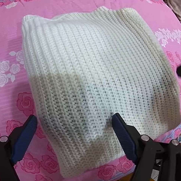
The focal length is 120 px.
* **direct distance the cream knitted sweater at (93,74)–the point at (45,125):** 7.9 centimeters
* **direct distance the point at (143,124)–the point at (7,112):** 20.4 centimeters
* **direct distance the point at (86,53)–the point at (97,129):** 9.1 centimeters
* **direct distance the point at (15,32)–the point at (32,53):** 13.0 centimeters
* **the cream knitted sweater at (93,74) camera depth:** 13.2 centimeters
